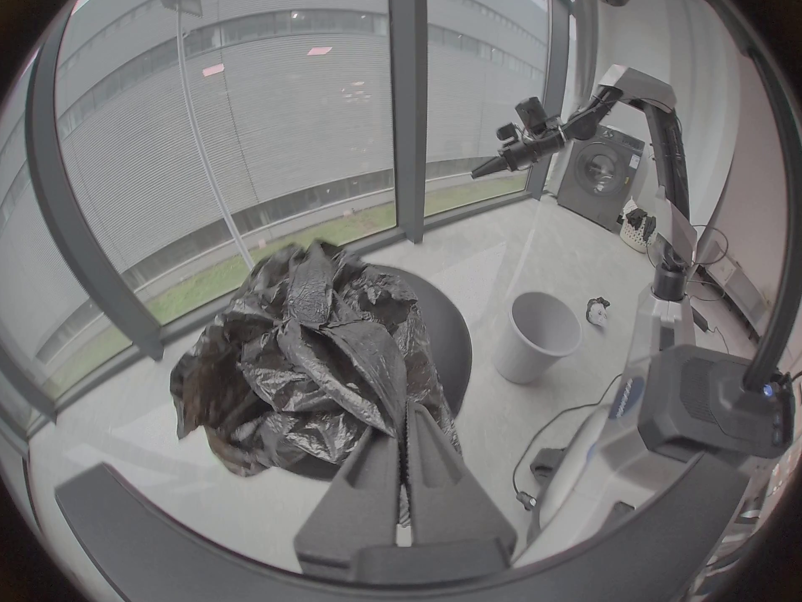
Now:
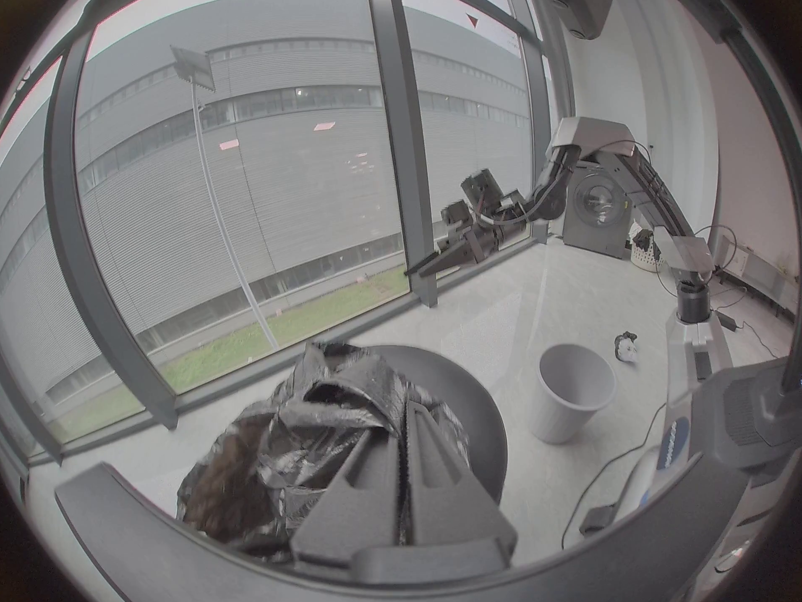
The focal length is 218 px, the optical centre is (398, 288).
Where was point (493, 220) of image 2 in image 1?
moved
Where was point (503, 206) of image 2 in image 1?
moved
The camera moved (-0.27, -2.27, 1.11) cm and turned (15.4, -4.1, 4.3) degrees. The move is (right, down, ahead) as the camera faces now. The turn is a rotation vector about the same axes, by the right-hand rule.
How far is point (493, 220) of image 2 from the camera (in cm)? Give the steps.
Match in image 1: it moved, so can't triangulate
Depth by eye ≈ 31.3 cm
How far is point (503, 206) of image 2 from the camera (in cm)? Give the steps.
Match in image 1: it moved, so can't triangulate
Depth by eye ≈ 32.2 cm
